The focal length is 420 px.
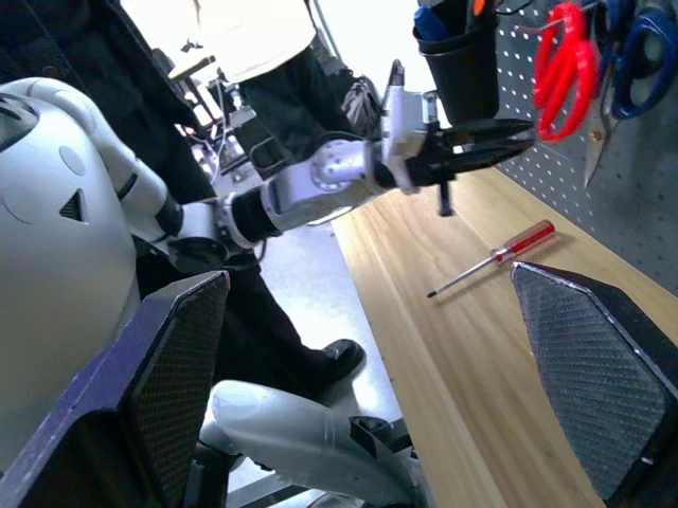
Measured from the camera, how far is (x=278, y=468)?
20.65 inches

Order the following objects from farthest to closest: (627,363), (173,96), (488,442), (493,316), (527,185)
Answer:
(173,96) → (527,185) → (493,316) → (488,442) → (627,363)

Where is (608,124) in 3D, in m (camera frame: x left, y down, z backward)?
(-0.214, -0.100, -0.322)

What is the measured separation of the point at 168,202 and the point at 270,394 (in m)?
0.26

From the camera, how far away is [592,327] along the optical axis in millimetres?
72

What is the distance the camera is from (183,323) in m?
0.07

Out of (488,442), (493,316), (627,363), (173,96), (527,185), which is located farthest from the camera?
(173,96)

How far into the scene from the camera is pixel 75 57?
0.67 meters

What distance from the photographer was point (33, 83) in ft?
1.04

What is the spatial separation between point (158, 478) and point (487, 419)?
37.7 cm

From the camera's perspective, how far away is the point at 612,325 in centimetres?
6.8

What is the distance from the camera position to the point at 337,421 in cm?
56.6

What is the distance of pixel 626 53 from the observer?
27.3cm

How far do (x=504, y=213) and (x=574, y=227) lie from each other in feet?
0.32

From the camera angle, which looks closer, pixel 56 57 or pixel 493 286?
pixel 493 286

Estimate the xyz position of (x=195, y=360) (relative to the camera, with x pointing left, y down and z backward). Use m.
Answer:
(0.027, 0.021, -0.079)

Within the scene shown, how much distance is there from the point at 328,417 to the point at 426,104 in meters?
0.42

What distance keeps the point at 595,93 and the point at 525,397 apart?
0.26m

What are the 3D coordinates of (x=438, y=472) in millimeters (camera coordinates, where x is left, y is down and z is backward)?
(-91, 195, -365)

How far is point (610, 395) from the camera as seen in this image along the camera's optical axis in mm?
68

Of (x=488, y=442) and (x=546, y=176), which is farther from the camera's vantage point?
(x=546, y=176)

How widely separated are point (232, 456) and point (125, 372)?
497 mm

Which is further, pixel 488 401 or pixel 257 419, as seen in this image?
pixel 257 419
